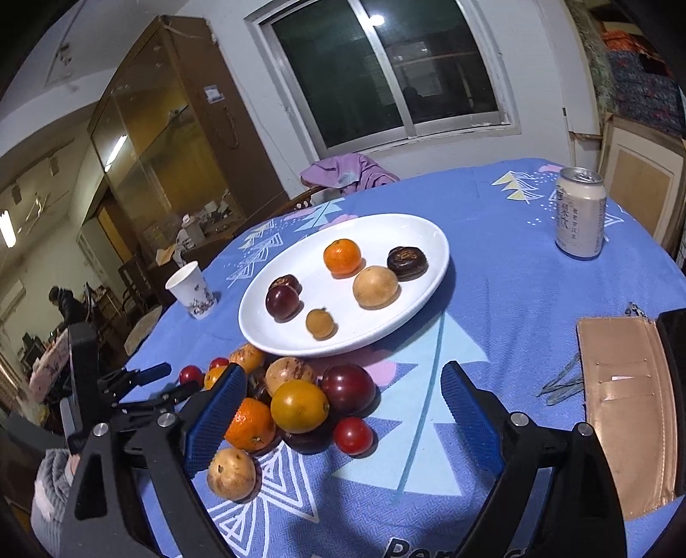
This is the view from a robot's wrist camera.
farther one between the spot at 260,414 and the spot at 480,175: The spot at 480,175.
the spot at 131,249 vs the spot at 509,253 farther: The spot at 131,249.
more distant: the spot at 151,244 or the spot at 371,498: The spot at 151,244.
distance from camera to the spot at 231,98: 106.4 cm.
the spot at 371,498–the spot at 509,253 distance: 27.9 cm.
